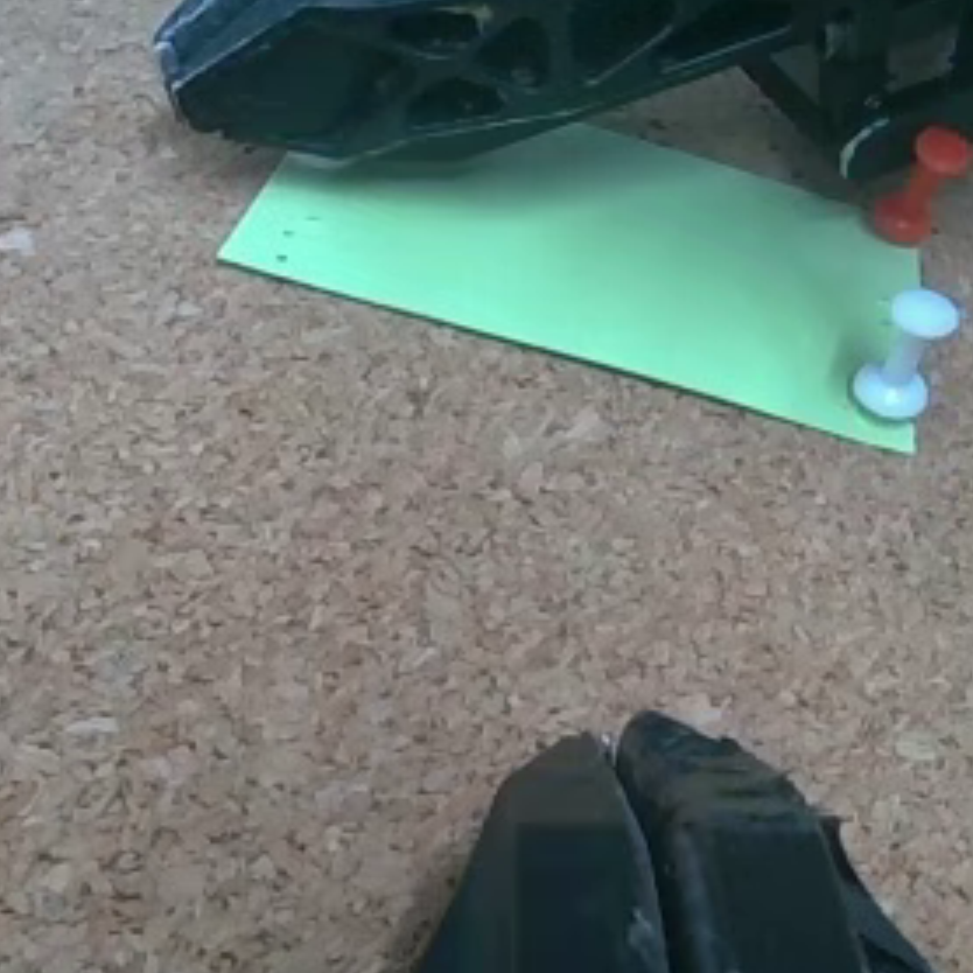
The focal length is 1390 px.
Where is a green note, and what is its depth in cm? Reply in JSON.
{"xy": [586, 260], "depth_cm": 15.6}
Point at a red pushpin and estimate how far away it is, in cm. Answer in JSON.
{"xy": [918, 180], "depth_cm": 16.9}
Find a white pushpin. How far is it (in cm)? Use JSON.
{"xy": [901, 358], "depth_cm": 14.1}
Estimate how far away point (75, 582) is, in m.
0.11
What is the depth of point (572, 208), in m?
0.16
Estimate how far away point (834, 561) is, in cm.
13.2
